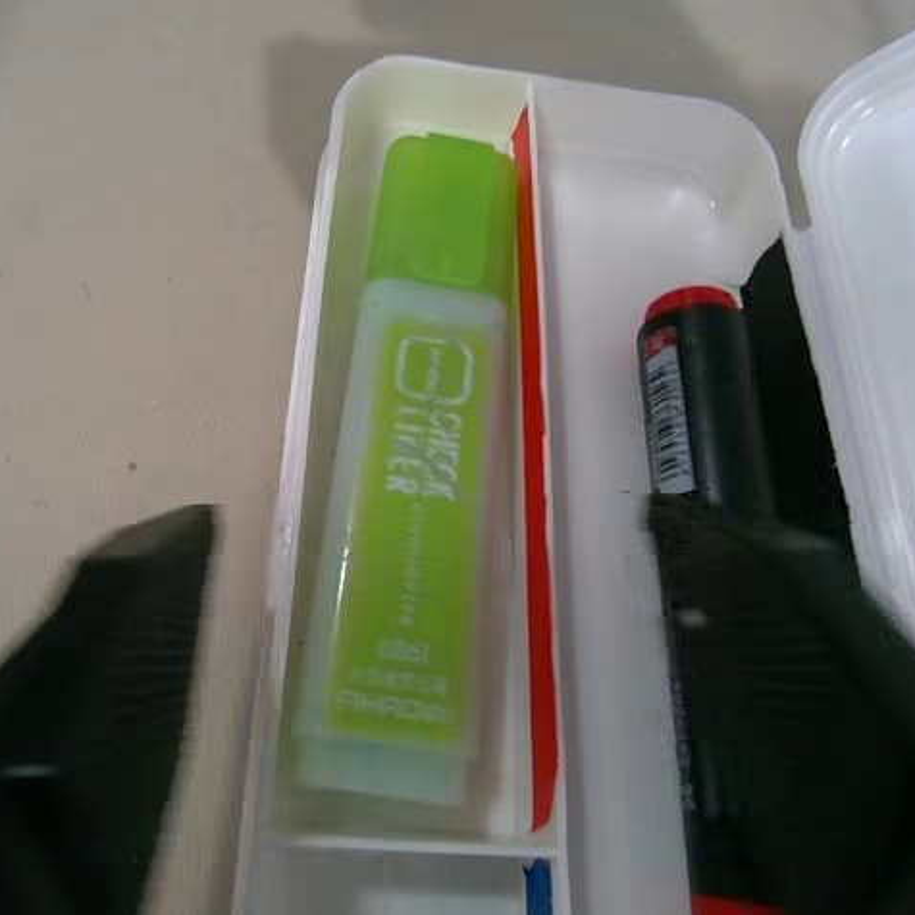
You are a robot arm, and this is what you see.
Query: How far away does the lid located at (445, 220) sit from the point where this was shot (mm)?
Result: around 132 mm
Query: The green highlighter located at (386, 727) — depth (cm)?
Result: around 10 cm
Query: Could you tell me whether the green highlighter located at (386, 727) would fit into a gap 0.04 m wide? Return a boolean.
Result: true
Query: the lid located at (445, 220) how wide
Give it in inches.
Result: around 1 in
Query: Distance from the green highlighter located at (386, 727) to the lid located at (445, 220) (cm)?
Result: around 8 cm
